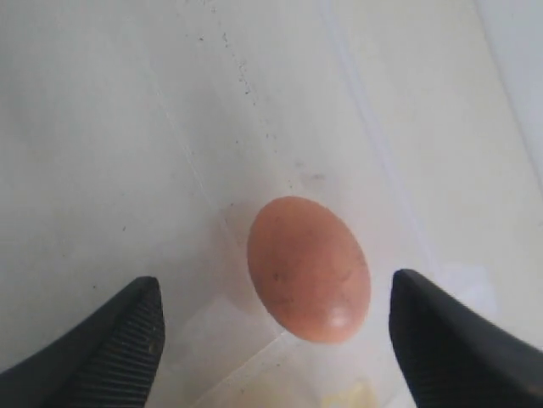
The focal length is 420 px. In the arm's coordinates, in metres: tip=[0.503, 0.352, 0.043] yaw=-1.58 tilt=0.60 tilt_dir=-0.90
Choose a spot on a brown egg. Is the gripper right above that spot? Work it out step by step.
Brown egg: pixel (308, 268)
Spot straight below the gripper: (198, 267)
Gap right in the image ≈ 0.024 m
Gap up in the image ≈ 0.005 m
Image right, in the arm's axes = (cos(yaw), sin(yaw)) = (cos(-1.58), sin(-1.58)) = (-0.009, -1.000)
Image up, in the arm's axes = (-sin(yaw), cos(yaw)) = (1.000, -0.009)
Move = gap right × image right + gap up × image up = 0.024 × (-0.009, -1.000) + 0.005 × (1.000, -0.009) = (0.005, -0.024) m
Target = tip + move = (0.503, 0.352) + (0.005, -0.024) = (0.508, 0.328) m
Distance to move = √(0.005² + (-0.024)²) = 0.025 m
Lined up (within 0.02 m)? 0.025 ≥ 0.02, so no
